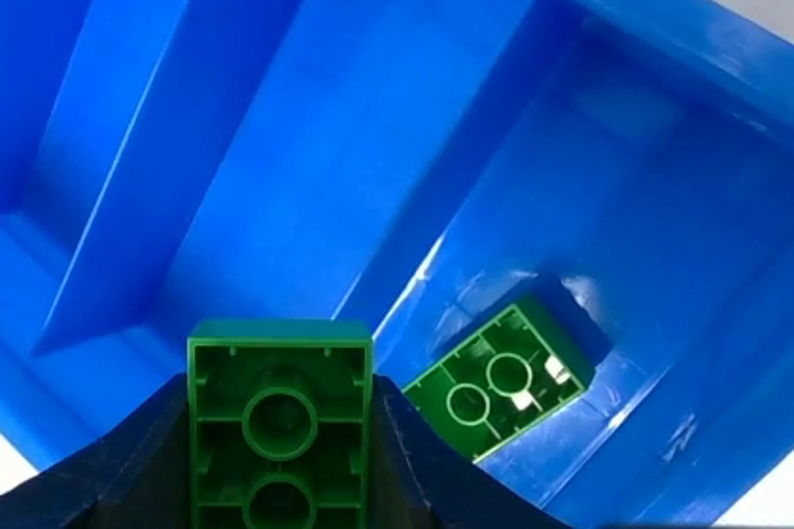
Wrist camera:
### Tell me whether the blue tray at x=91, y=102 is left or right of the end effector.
Left, as far as I can tell.

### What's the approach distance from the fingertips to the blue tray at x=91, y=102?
16.8 cm or so.

